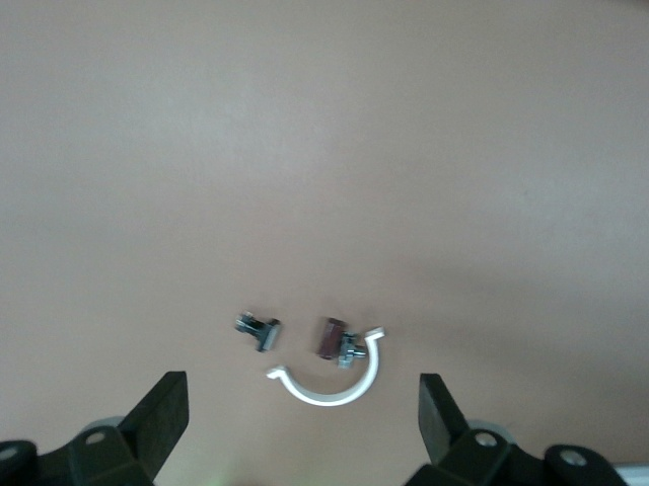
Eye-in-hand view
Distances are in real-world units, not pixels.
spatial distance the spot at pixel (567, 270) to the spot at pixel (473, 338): 178 mm
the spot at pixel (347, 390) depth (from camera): 653 mm
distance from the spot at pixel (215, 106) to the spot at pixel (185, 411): 542 mm
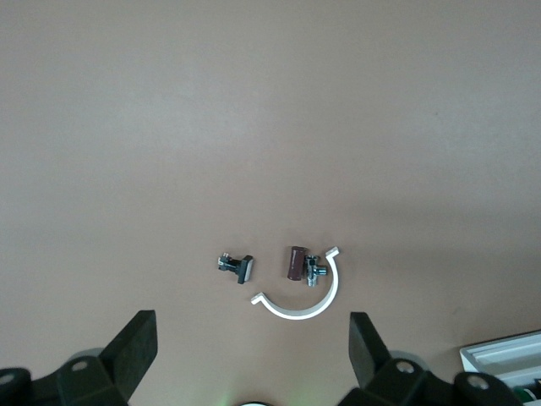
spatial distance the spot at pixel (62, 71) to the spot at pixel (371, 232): 666 mm
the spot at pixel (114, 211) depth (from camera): 656 mm
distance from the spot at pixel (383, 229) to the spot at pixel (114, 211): 532 mm
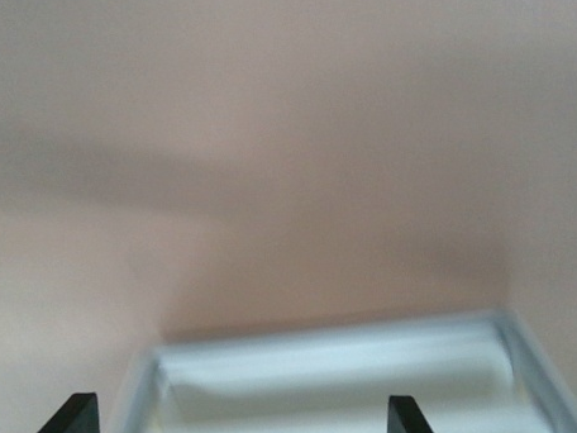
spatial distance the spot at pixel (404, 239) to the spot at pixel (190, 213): 146 mm
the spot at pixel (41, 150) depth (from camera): 310 mm
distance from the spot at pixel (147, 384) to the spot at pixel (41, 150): 181 mm
